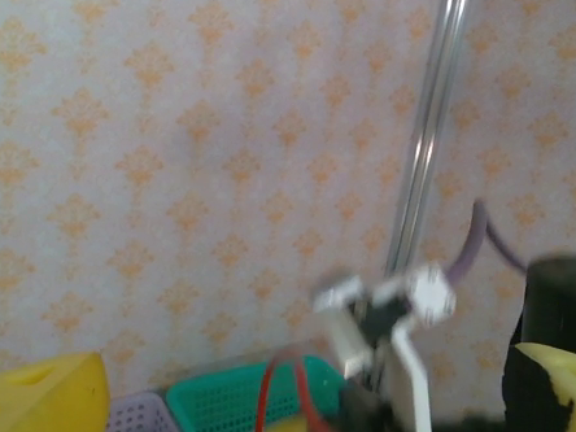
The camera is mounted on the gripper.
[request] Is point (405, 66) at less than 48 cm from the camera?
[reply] nope
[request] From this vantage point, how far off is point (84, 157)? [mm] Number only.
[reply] 583
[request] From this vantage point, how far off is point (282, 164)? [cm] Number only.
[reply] 74.1
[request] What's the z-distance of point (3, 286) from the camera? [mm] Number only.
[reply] 580
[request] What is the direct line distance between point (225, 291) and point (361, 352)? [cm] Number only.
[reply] 56.8
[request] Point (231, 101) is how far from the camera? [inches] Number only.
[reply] 26.1
